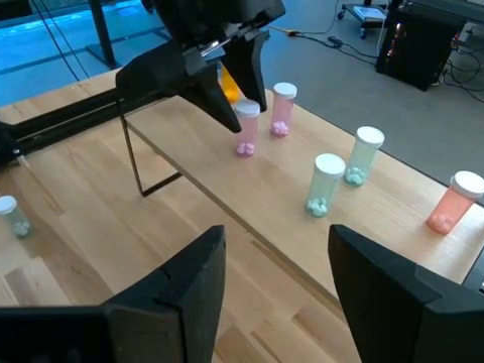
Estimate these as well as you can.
From the image, estimate how long the tiny pink medicine bottle @ <468, 186> really is. No need to be exact.
65 mm
